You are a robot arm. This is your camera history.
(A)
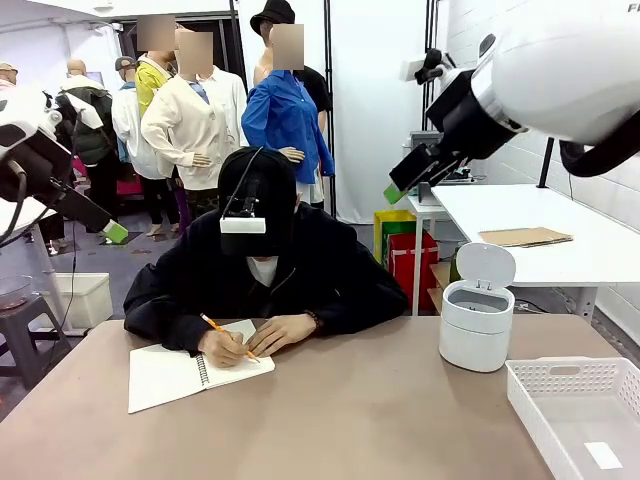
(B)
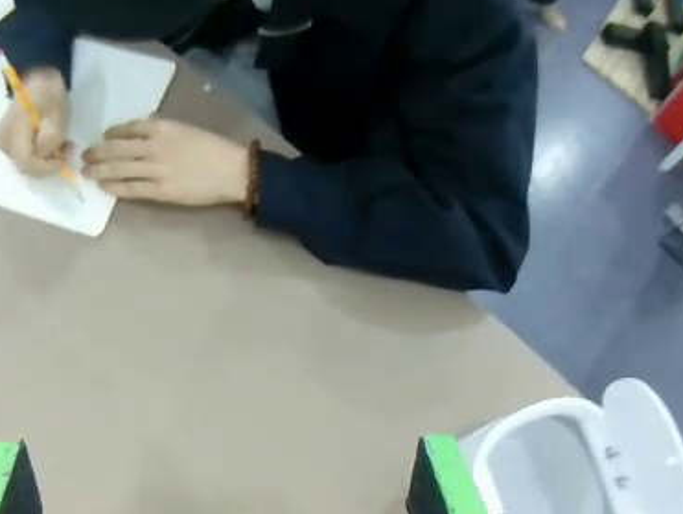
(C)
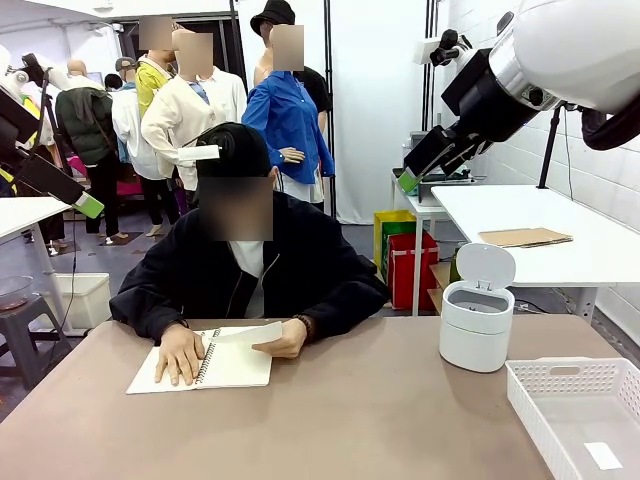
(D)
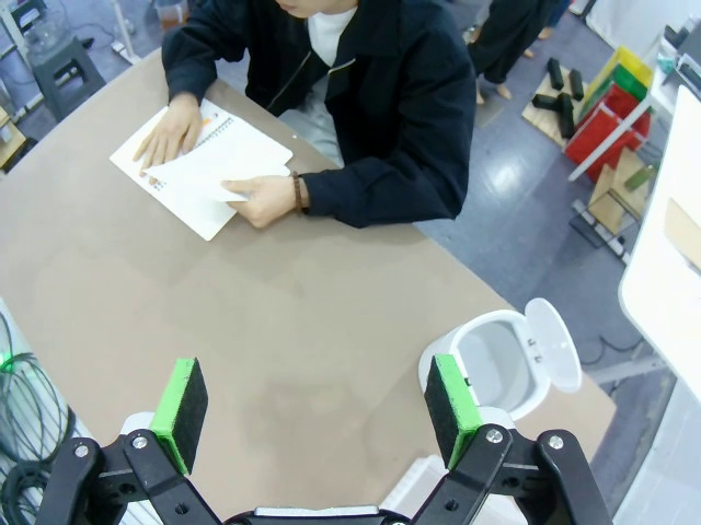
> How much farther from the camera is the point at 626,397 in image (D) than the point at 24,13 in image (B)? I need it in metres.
0.939 m
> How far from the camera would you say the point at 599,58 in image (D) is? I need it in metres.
2.376 m
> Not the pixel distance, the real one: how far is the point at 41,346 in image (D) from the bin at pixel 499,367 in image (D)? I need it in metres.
0.724 m
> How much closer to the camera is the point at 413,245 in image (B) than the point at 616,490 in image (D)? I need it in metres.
0.780 m
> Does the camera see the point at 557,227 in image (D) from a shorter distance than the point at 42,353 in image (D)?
nope
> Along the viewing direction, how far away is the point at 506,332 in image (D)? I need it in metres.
0.500 m
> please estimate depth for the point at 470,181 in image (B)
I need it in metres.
0.577 m
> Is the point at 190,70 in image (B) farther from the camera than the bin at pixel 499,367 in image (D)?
yep
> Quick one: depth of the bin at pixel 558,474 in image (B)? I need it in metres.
0.524 m
